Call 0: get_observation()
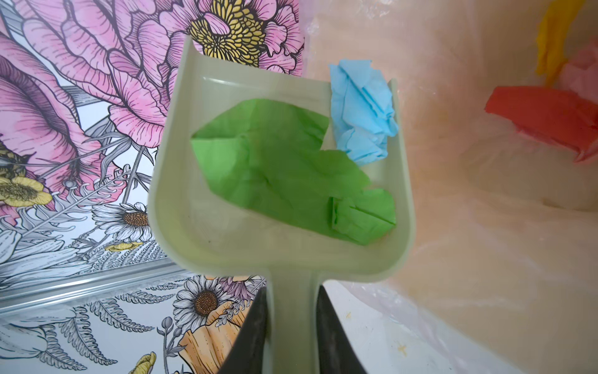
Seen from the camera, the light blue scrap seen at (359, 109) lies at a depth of 12.6 cm.
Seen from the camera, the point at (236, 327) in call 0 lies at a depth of 50.0 cm.
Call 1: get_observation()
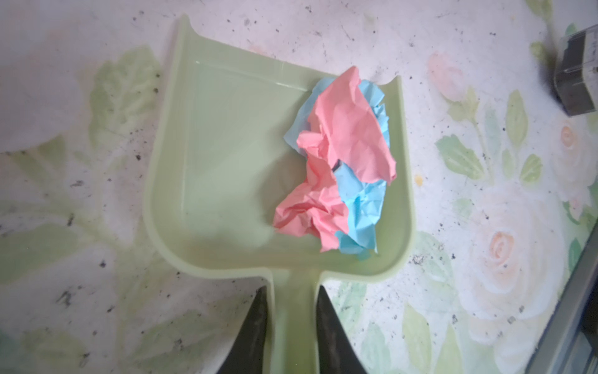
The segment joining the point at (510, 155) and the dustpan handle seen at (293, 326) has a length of 23.2 cm.
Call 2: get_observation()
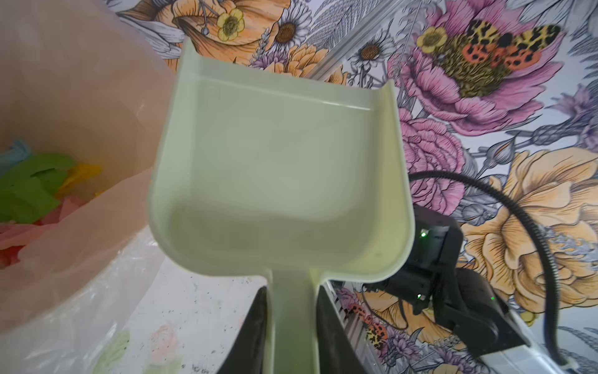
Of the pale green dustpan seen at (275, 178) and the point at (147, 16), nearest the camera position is the pale green dustpan seen at (275, 178).
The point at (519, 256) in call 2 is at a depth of 50.4 cm.
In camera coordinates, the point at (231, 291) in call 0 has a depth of 54.9 cm.
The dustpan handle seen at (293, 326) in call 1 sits 7.8 cm from the camera.
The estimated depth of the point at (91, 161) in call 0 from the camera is 30.0 cm.
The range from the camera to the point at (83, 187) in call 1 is 9.5 cm.
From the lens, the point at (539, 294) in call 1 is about 17.9 cm away.
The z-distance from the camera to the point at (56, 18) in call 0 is 19.9 cm.
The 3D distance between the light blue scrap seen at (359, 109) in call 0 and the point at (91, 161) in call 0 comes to 37.0 cm.
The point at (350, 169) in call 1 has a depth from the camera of 10.9 cm.
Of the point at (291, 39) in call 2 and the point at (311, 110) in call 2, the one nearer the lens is the point at (311, 110) in call 2.
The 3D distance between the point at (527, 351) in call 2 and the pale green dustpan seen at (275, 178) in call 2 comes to 34.2 cm.
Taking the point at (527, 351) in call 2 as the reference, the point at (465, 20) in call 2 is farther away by 27.2 cm.
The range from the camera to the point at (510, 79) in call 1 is 19.6 cm.
